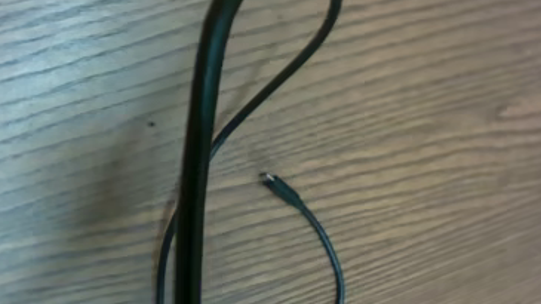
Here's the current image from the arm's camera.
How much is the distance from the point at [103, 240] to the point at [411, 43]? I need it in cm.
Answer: Close to 23.7 cm.
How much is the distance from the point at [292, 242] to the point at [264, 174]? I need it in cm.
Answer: Close to 5.0 cm.
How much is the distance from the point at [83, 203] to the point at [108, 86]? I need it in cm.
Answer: Close to 6.8 cm.
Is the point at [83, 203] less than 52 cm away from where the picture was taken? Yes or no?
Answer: yes
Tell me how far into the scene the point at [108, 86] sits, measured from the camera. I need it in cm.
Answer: Depth: 26.6 cm.
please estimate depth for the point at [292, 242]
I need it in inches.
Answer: Roughly 12.4 in from the viewpoint.
